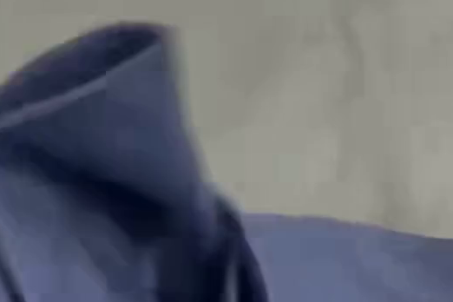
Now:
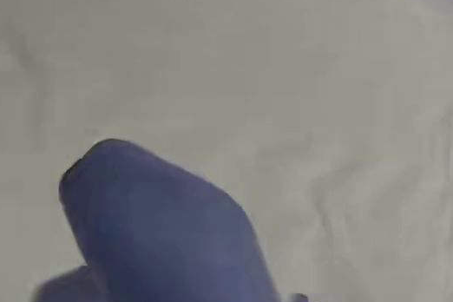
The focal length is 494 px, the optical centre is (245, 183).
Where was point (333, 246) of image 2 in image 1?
[373, 88]
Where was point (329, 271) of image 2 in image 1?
[365, 128]
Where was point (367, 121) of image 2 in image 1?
out of view
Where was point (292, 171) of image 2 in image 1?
out of view
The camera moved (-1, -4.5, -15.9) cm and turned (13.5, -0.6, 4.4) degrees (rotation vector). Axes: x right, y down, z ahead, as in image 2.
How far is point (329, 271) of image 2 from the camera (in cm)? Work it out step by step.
Match in image 1: (365, 128)
Lens distortion: small
Corrected for the turn = (365, 128) rotated by (-13.5, 0.6, -4.4) degrees = (370, 236)
Shift in x = 370 - 329 = 41 px
Pixels from centre = 370 - 245 = 125 px
Depth = (focal length × move right - pixels from centre × move ahead) / shift = (494 × (-1) - 125 × (-15.9)) / 41 = (-494 - (-1987.5)) / 41 = 1493.5 / 41 = 36.4 cm
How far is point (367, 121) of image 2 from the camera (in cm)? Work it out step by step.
Match in image 1: out of view, so can't triangulate
Depth by eye ≈ 52.0 cm
